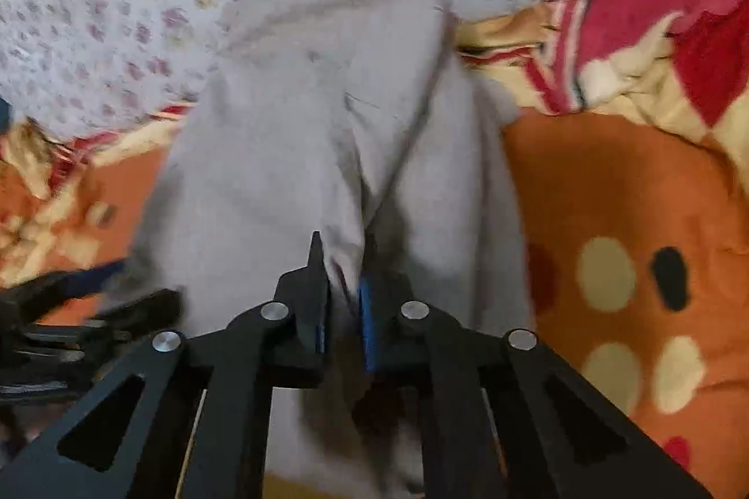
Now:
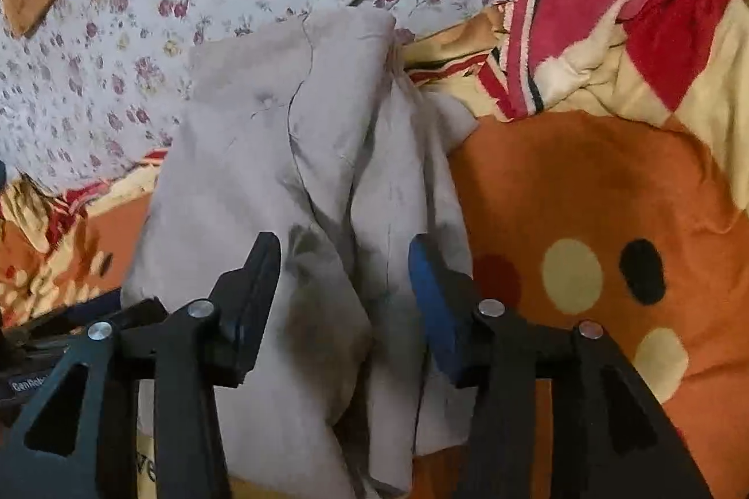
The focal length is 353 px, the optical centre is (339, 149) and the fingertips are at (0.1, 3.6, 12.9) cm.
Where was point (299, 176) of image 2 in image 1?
[349, 139]
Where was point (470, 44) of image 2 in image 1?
[516, 36]
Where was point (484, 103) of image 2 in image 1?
[527, 94]
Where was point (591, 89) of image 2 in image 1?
[632, 96]
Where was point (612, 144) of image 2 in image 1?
[649, 152]
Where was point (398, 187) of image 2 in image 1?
[454, 161]
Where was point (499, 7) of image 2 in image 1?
[549, 4]
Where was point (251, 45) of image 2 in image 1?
[301, 6]
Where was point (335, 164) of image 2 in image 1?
[390, 128]
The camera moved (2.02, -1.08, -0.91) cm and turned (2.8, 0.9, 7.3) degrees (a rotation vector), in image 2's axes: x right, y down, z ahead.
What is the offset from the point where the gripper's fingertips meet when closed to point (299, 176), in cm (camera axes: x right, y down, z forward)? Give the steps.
Match in image 1: (349, 139)
Lens distortion: small
Corrected for the turn = (349, 139) rotated by (-2.8, -0.9, -7.3) degrees = (343, 155)
Disparity in x = 343 − 299 = 44 px
Pixels from centre = 343 − 339 = 4 px
Depth = (focal length × move right − pixels from centre × move ahead) / disparity = (353 × 2.02 − 4 × (-0.91)) / 44 = (713.06 − (-3.64)) / 44 = 716.7 / 44 = 16.3 cm
Right of the camera = (x − centre x) × depth / focal length = (299 − 339) × 16.3 / 353 = -1.8 cm
Down from the camera = (y − centre y) × depth / focal length = (176 − 149) × 16.3 / 353 = 1.2 cm
From the fingertips = (right, down, depth) − fingertips = (-1.8, 1.2, 16.3) − (0.1, 3.6, 12.9) = (-1.9, -2.4, 3.4) cm
Between the fingers? no
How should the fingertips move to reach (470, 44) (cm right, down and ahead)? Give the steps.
Match in image 1: (516, 36)
Lens distortion: too large to triangulate
Depth ≈ 26.7 cm
Right of the camera ≈ 10.8 cm
Down from the camera ≈ -8.7 cm
From the fingertips = (right, down, depth) − fingertips = (10.8, -8.7, 26.7) − (0.1, 3.6, 12.9) = (10.7, -12.3, 13.8) cm
Between the fingers? no
